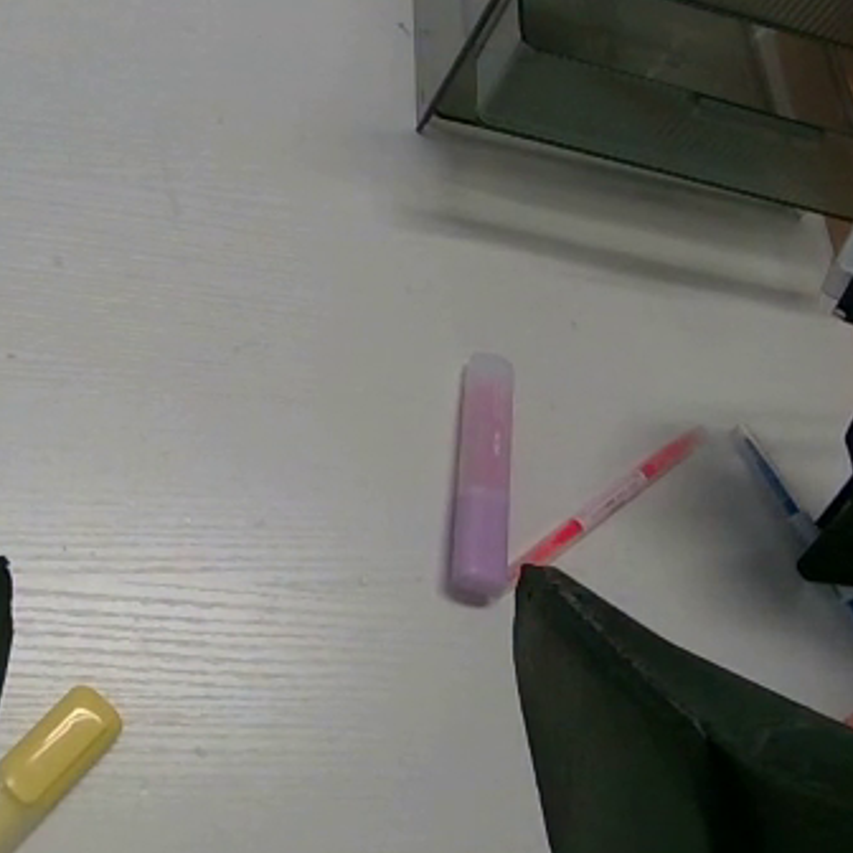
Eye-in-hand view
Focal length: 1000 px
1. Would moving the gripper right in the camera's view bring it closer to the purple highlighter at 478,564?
yes
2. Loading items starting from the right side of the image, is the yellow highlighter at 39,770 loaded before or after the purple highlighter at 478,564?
after
